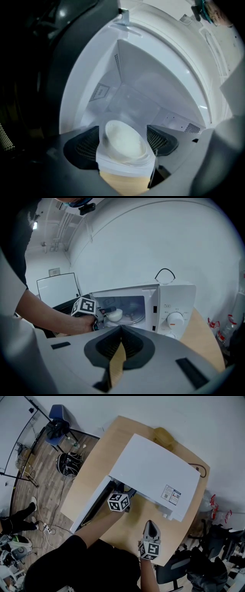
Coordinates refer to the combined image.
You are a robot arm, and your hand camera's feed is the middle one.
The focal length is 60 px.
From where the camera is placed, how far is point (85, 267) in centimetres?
114.9

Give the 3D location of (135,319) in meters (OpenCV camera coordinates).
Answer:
(0.071, 0.132, 0.307)

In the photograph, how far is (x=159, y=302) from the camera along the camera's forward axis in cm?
12.1

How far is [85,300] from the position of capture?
0.20 meters

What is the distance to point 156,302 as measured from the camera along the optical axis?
14.3 cm

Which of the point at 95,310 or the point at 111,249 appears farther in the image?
the point at 111,249

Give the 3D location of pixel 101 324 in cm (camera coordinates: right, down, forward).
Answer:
(-8.4, 11.6, 21.7)

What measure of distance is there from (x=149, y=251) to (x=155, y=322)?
2.257 feet

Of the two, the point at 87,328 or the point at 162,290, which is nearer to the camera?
the point at 162,290

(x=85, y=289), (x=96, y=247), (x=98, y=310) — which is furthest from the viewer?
(x=85, y=289)

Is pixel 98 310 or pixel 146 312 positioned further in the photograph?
pixel 98 310

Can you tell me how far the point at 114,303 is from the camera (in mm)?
495

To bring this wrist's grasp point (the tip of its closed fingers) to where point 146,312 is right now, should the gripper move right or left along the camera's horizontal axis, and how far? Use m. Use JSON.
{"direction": "right", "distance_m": 0.081}

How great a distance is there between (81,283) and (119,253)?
143.7cm

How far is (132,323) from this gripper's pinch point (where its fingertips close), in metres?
0.21

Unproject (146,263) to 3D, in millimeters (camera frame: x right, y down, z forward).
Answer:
(268, -366, 561)

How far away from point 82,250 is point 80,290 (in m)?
1.21

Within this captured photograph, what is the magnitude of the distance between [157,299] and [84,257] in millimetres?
1616

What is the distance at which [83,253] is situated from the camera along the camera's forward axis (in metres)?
1.04

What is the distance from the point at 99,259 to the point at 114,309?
970mm

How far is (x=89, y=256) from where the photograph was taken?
960 mm

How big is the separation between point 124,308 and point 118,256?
676 mm

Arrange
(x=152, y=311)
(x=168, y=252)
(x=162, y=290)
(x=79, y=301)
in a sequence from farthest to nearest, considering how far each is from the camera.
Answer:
(x=168, y=252) > (x=79, y=301) > (x=152, y=311) > (x=162, y=290)

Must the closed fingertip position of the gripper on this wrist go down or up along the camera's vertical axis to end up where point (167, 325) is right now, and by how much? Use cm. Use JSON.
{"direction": "down", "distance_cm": 2.2}

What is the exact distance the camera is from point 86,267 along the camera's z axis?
3.692 feet

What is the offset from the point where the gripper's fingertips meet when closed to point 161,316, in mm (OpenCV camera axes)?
(99, -5, 12)
